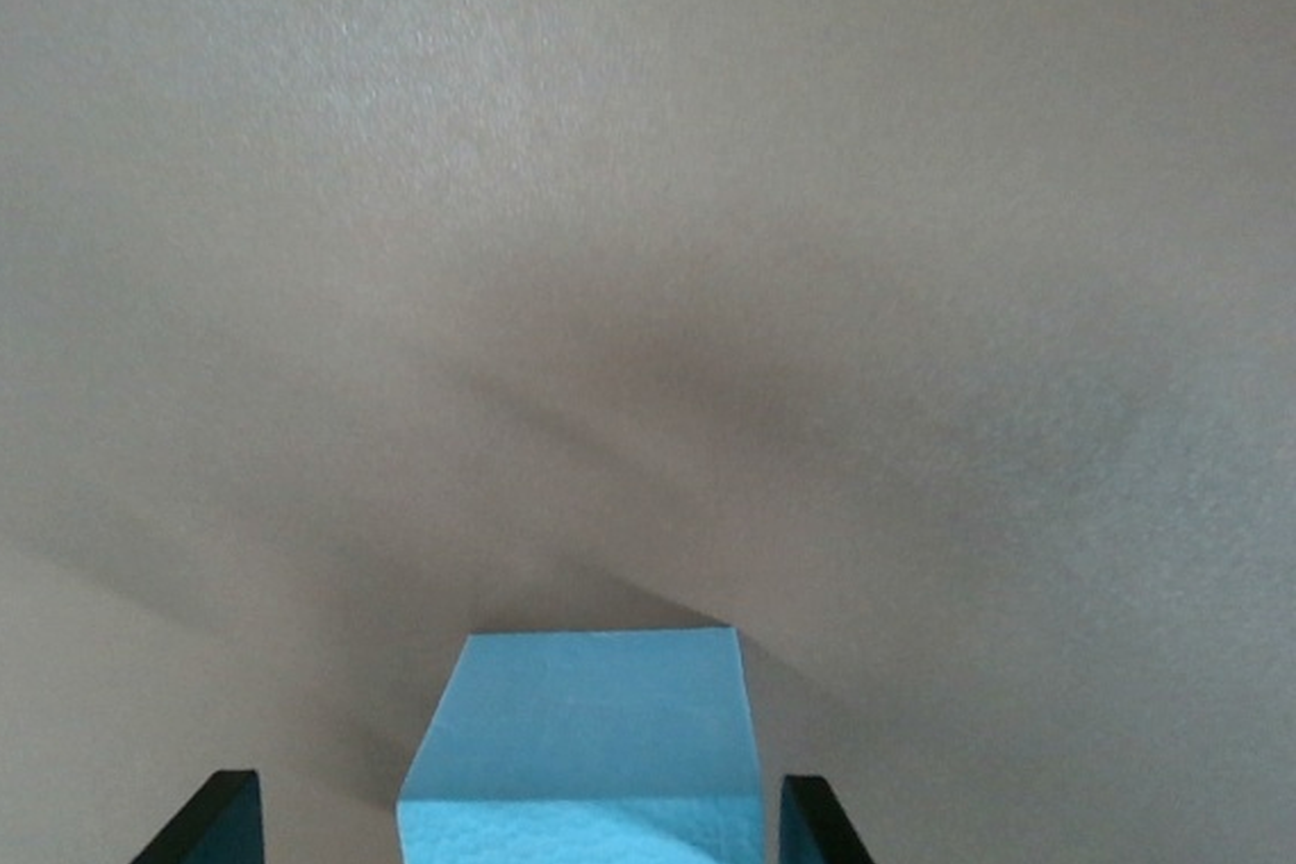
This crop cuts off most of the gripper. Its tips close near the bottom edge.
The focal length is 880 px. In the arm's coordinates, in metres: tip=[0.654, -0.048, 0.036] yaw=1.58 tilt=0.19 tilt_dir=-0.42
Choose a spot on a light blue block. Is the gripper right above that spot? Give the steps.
Light blue block: at (580, 821)
Spot straight below the gripper: (520, 824)
Gap right in the image ≈ 0.013 m
Gap up in the image ≈ 0.016 m
Image right, in the arm's axes = (cos(yaw), sin(yaw)) = (cos(1.58), sin(1.58)) = (-0.009, 1.000)
Image up, in the arm's axes = (-sin(yaw), cos(yaw)) = (-1.000, -0.009)
Move = gap right × image right + gap up × image up = 0.013 × (-0.009, 1.000) + 0.016 × (-1.000, -0.009) = (-0.016, 0.013) m
Goal = tip + move = (0.654, -0.048) + (-0.016, 0.013) = (0.638, -0.035) m
Length of the move = √((-0.016)² + 0.013²) = 0.021 m
Lined up (within 0.02 m)? 0.021 ≥ 0.02, so no
